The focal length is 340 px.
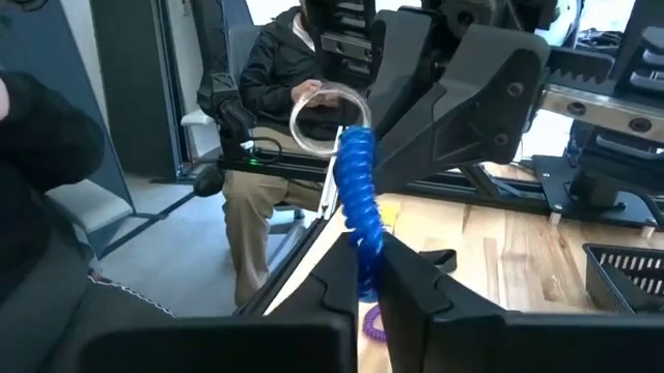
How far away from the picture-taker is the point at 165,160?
2.415 m

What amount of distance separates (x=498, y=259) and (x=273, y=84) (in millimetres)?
1168

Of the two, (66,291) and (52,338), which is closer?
(52,338)

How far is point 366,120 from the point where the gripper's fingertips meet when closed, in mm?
49

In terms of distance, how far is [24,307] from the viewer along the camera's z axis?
498 millimetres

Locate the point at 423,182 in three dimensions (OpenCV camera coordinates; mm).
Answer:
(141, -5, 555)

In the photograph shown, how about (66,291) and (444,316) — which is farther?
(66,291)

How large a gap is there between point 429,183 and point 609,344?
0.530 meters

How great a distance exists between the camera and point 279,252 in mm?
1676

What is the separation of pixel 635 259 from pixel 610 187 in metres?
0.154

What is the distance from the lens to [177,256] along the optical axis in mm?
1673

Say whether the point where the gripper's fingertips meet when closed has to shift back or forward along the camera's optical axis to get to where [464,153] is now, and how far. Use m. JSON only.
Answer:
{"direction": "forward", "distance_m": 0.042}

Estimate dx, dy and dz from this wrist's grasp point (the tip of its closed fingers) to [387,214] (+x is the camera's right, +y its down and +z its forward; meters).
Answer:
(0.062, 0.025, 0.387)

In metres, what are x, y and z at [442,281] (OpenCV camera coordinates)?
(0.022, 0.020, 0.071)

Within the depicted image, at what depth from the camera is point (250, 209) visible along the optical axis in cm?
113.3

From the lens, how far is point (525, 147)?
0.664 m

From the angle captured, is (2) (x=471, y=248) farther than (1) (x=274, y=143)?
No

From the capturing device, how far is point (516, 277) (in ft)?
1.251

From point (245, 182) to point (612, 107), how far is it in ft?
3.531

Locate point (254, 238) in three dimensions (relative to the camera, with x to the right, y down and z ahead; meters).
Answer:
(-0.291, 0.185, 1.171)

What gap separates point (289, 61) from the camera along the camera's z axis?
1317mm

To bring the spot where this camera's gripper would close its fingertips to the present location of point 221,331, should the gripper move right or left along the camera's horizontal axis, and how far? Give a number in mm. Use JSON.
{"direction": "left", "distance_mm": 23}

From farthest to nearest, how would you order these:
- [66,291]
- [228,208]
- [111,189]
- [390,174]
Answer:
[111,189], [228,208], [66,291], [390,174]

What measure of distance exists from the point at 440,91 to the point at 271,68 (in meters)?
1.345

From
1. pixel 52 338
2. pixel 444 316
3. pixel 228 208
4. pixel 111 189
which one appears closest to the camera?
pixel 444 316

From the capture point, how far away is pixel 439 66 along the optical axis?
15.6 cm

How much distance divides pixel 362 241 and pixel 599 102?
108mm
